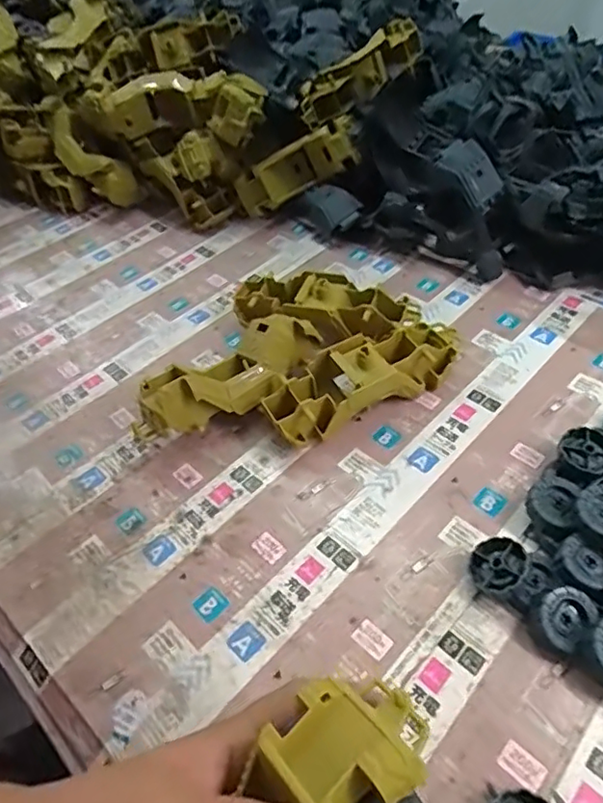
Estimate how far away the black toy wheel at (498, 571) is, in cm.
36.3
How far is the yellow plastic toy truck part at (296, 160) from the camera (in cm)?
66.7
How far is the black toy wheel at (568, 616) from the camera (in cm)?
34.1
